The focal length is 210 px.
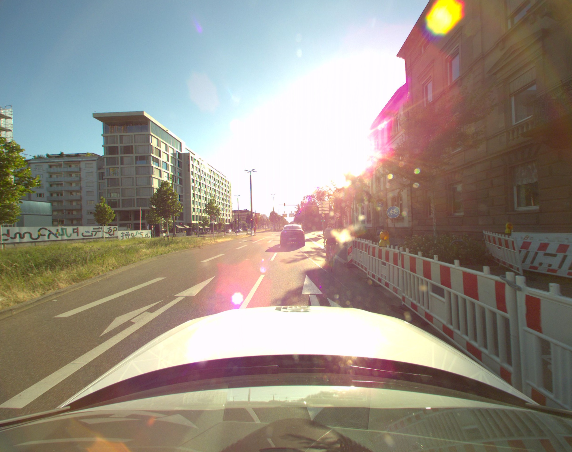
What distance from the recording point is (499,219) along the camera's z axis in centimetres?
972

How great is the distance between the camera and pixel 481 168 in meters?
10.5

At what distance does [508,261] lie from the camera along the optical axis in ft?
20.0

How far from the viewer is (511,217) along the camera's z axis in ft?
30.2

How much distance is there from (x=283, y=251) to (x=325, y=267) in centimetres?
584

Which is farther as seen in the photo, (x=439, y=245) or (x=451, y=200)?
(x=451, y=200)

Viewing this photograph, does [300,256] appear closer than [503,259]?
No

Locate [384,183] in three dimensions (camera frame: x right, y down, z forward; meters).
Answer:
(9.71, -4.22, 22.01)

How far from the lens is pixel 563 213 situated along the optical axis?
7.43m

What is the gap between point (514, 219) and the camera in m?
9.06

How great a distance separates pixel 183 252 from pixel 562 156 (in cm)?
1783

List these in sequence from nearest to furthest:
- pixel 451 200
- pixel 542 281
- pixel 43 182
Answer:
pixel 542 281, pixel 43 182, pixel 451 200

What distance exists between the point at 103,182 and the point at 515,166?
89.6m

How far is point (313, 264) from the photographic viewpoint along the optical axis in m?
8.63

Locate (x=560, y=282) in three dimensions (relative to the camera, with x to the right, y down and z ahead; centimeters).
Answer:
(644, 136, 510)

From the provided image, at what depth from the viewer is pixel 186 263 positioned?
30.1ft

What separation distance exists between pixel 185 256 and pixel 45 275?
547cm

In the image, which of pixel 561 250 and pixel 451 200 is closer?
pixel 561 250

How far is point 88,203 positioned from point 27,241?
4753cm

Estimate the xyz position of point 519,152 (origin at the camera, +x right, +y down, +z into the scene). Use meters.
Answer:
(9.41, -2.92, 8.78)

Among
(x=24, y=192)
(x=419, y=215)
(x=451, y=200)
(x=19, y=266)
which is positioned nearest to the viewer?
(x=19, y=266)

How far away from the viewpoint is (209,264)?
898 centimetres

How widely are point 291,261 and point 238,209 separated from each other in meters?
64.8
